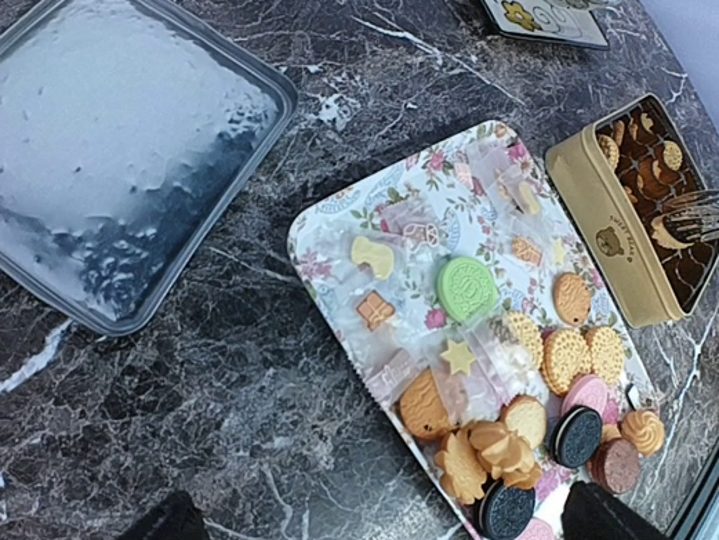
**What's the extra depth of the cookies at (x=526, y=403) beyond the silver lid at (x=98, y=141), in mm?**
64 mm

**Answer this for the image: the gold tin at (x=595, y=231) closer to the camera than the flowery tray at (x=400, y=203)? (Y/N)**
N

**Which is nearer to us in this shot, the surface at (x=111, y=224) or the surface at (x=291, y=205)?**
The surface at (x=111, y=224)

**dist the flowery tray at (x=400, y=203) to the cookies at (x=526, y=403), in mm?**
155 mm

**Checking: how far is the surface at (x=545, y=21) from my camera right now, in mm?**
431 mm

